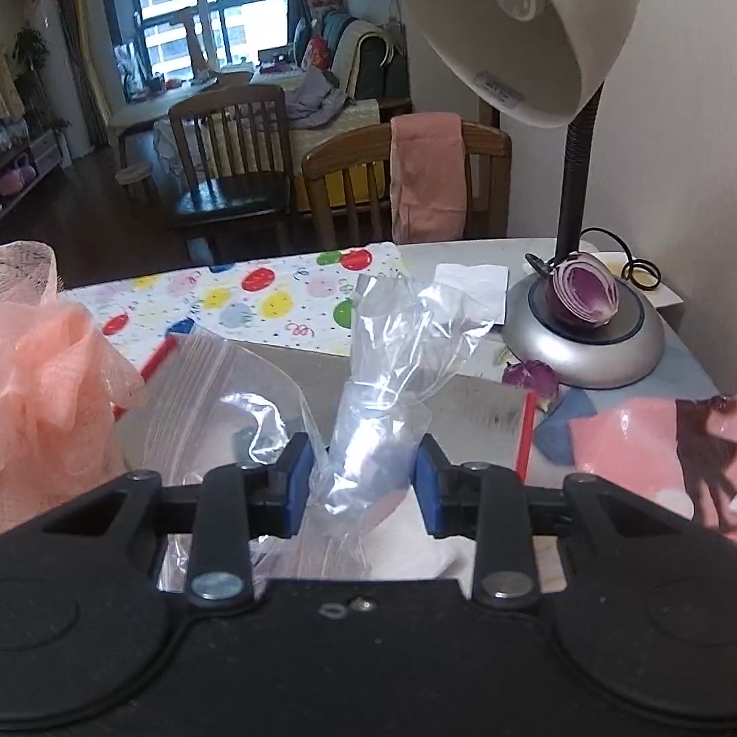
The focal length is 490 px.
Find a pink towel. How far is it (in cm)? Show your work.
Pixel: (428, 155)
Edge pixels: (391, 178), (465, 177)
Apparent span = √((465 − 391)² + (178 − 177)²) = 74 px
Physical span ≈ 15.9 cm
Distance = focal length × physical span ÷ apparent span = 490 × 15.9 ÷ 74 = 105.3 cm
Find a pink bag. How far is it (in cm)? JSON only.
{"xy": [684, 455], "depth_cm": 33.0}
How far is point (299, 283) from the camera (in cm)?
59.3
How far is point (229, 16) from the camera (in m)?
3.874
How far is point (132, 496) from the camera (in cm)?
7.8
